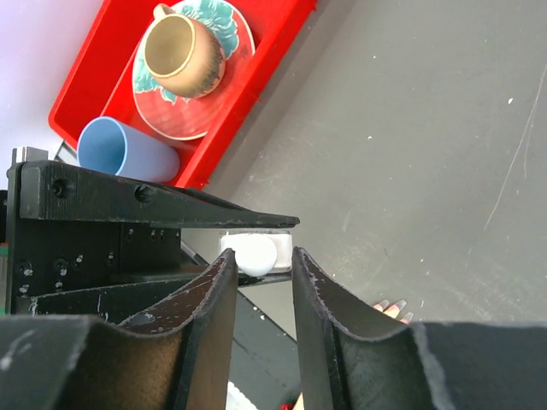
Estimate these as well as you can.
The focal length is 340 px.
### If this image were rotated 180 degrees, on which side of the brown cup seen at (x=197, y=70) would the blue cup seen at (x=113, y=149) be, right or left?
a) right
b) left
a

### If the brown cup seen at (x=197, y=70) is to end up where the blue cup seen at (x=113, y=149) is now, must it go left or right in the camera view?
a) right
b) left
b

